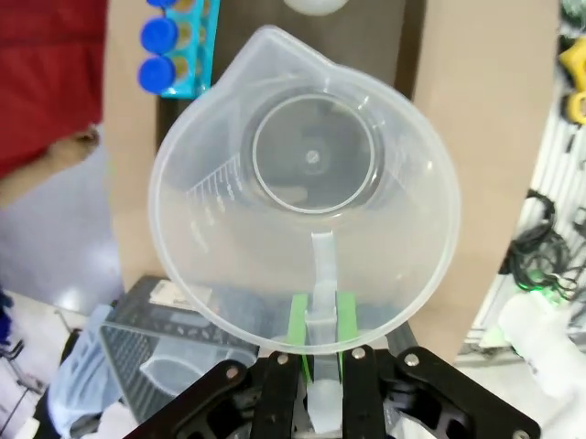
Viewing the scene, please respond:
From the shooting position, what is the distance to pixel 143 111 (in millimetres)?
373

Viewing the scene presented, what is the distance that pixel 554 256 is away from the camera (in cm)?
56.3

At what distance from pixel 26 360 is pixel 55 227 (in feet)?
6.133

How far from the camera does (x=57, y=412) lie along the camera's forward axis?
106.4 centimetres

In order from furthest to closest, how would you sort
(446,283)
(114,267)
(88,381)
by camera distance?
(114,267) → (88,381) → (446,283)

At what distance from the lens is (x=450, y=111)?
36.2 cm

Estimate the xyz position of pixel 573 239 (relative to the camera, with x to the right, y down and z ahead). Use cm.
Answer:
(63.8, 3.4, 57.0)

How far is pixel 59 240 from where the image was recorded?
5.172ft

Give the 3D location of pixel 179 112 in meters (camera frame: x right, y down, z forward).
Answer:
(-0.140, -0.136, 0.371)

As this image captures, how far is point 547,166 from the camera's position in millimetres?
512

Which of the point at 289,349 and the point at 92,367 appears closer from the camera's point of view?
the point at 289,349

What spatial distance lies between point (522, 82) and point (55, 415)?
6.411ft

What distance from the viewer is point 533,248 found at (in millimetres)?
554

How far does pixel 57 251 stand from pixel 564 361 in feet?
7.385

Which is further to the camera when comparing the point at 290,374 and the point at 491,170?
the point at 491,170

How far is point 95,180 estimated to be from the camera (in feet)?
4.612

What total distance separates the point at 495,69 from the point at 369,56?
0.553 ft
